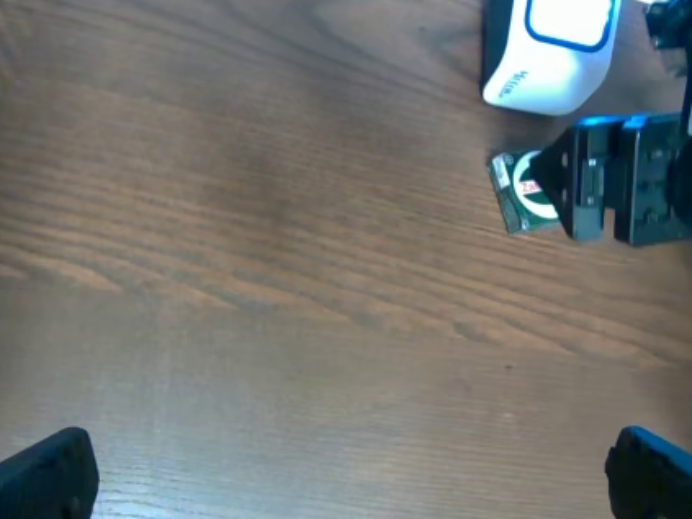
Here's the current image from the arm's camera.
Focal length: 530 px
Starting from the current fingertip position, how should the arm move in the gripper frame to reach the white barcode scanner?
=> 15.4 cm to the right / 7.1 cm up / 37.5 cm forward
